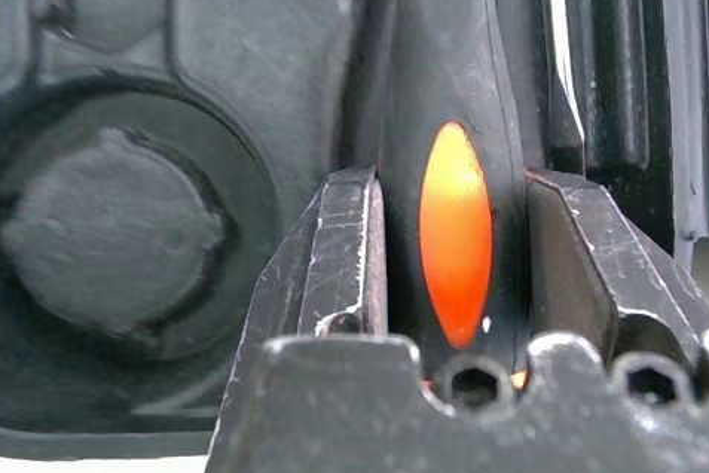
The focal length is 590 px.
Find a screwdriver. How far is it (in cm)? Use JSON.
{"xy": [451, 147], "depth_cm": 8.5}
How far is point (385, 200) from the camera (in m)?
0.09
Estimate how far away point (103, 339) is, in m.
0.09
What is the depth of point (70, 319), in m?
0.09
